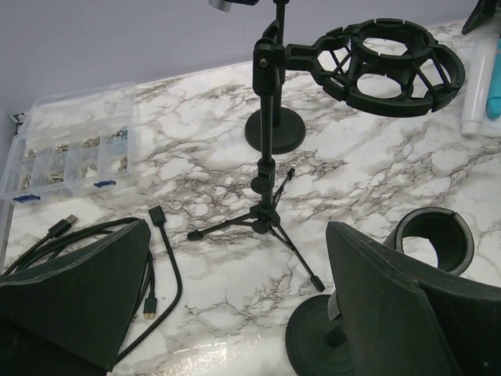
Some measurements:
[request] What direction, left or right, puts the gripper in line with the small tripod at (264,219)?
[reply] right
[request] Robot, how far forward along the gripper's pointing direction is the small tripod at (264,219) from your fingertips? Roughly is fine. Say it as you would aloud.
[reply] one hundred forty-six millimetres
